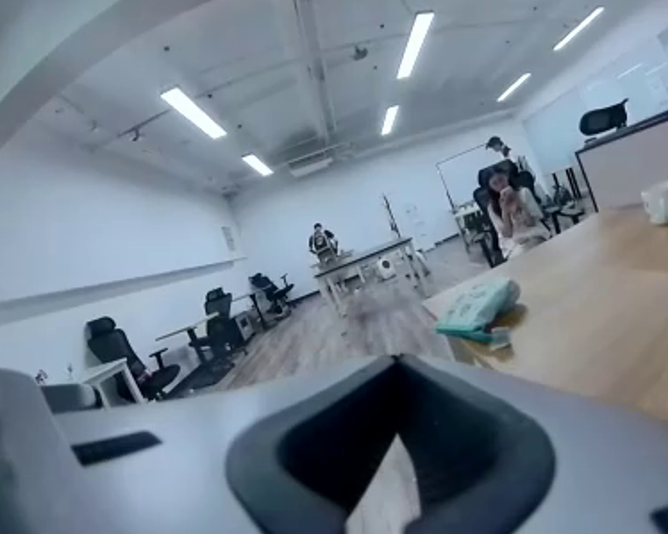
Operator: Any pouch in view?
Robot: yes
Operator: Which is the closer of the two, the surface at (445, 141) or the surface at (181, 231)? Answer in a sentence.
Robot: Out of the surface at (445, 141) and the surface at (181, 231), closest to the camera is the surface at (181, 231).
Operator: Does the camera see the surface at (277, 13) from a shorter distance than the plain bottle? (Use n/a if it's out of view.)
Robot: n/a
